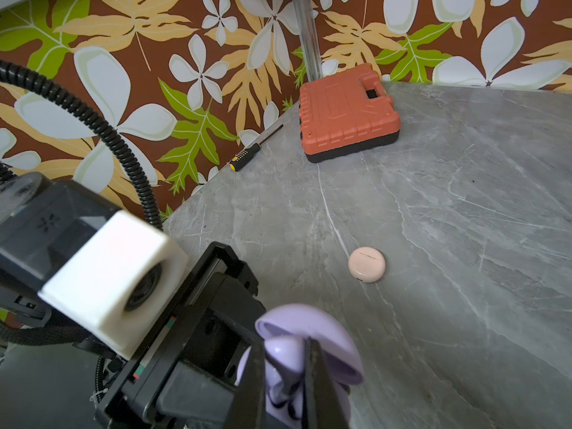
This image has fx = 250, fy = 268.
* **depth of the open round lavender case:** 4 inches
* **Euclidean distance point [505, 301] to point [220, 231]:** 18 inches
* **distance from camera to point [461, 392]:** 10 inches
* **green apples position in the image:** not in view
